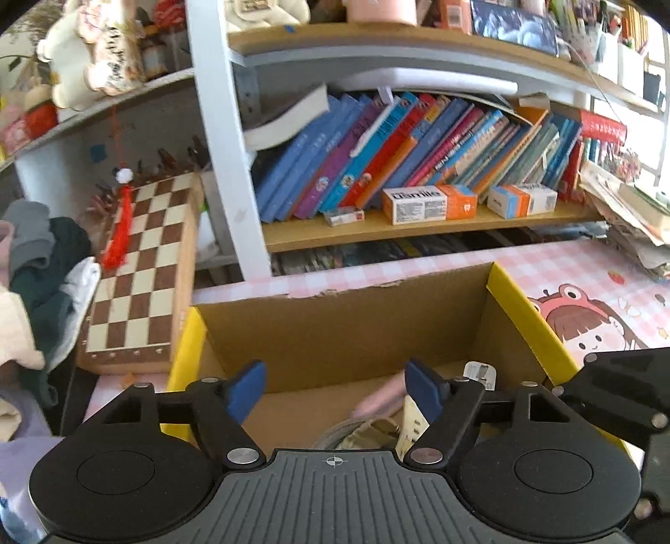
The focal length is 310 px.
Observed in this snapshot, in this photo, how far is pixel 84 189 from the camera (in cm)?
50.2

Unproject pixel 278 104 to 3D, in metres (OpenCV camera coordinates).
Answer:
(-0.114, -0.361, 0.529)

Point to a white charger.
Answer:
(480, 373)

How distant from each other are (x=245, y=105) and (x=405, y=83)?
0.364 m

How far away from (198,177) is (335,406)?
363 mm

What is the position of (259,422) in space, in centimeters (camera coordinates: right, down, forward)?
(-7.0, 12.2, 25.9)

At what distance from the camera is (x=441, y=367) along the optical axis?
287 mm

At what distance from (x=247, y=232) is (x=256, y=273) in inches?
2.58

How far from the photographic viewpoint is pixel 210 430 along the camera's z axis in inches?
2.68

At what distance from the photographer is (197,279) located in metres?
0.468

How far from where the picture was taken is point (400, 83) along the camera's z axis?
282 mm

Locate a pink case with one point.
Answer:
[383,400]

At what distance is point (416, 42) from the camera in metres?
0.323

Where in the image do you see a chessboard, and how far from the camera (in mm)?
[145, 272], 314 mm

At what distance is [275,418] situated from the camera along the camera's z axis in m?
0.262

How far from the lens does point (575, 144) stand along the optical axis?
1.478ft

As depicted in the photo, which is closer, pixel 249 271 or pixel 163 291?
pixel 163 291

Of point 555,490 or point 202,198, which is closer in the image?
point 555,490

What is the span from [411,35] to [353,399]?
41.9 cm

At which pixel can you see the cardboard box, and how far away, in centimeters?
(335, 331), 24.0 centimeters

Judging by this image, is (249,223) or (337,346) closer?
(337,346)
